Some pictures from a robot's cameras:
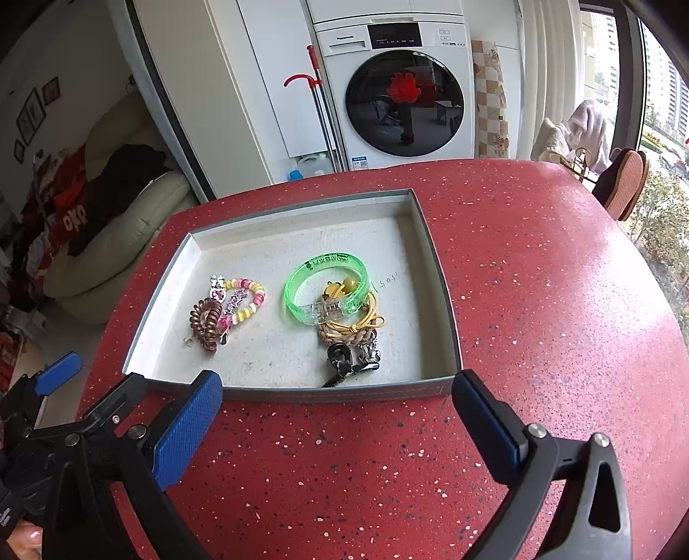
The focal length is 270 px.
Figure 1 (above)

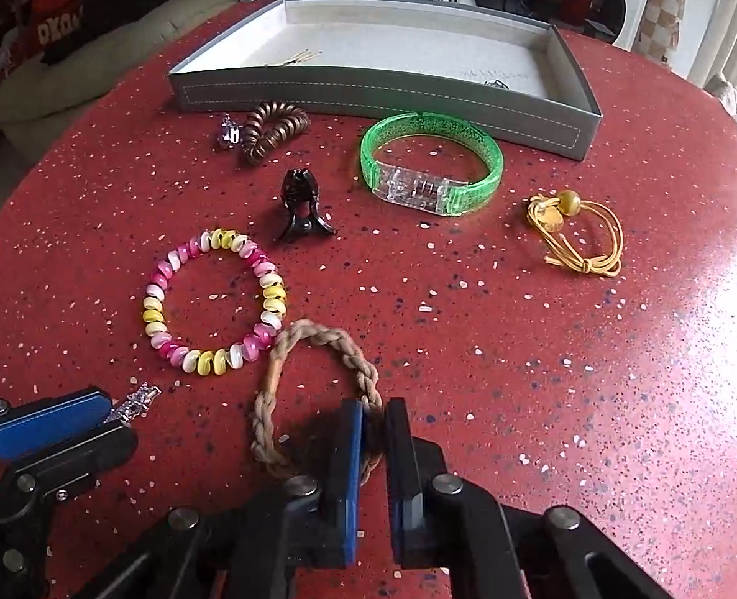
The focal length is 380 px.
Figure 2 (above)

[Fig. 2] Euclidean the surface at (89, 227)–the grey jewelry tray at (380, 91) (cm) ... 19.4
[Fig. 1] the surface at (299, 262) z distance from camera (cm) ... 28.2
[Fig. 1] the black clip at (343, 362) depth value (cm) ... 18.1
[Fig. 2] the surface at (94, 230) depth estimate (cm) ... 18.5
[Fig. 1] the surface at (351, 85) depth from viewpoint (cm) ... 89.1
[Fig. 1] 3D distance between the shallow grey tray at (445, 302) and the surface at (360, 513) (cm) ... 15.6
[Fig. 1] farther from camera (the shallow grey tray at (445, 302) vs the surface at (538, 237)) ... surface at (538, 237)
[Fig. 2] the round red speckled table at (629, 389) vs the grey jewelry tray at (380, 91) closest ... round red speckled table
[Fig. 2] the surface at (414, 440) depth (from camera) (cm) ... 9.8
